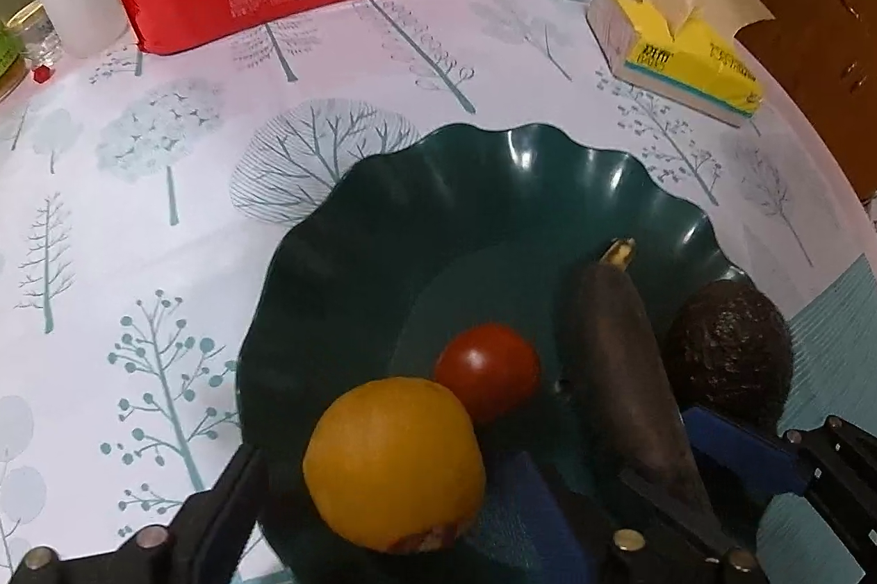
in the picture, is the tomato seen at [490, 366] down or up relative to the small yellow citrus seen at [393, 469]? Answer in JSON.
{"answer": "up"}
Based on the image, is the small yellow citrus less than 3 inches across? Answer in JSON.
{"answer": true}
